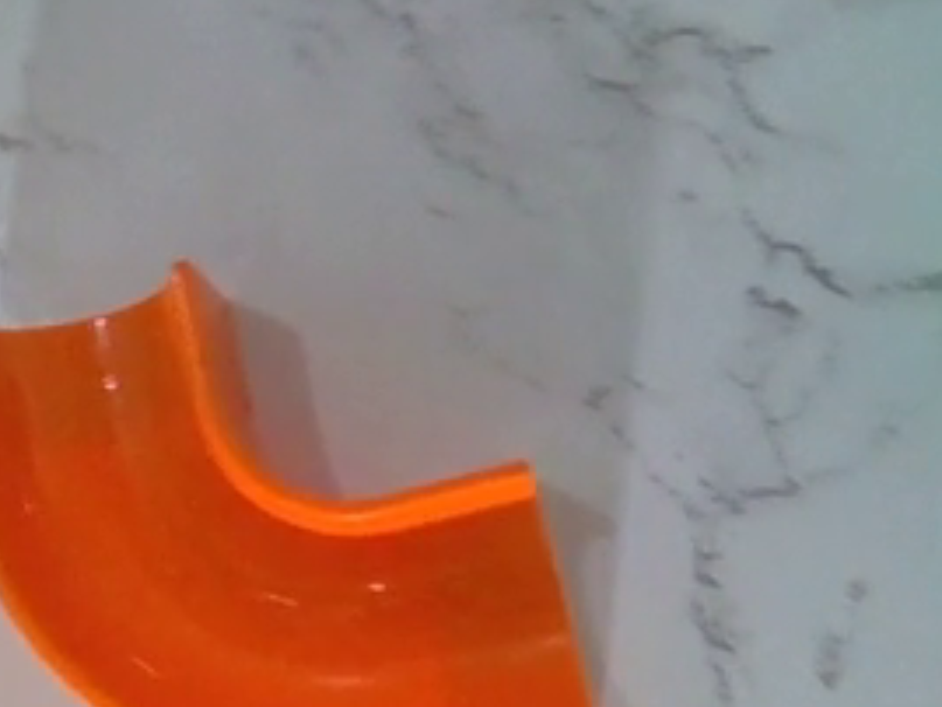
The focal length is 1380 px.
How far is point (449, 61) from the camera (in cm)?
18.1
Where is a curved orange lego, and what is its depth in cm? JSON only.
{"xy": [295, 645], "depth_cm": 15.4}
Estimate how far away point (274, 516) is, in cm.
15.5
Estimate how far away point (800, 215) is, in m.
0.17
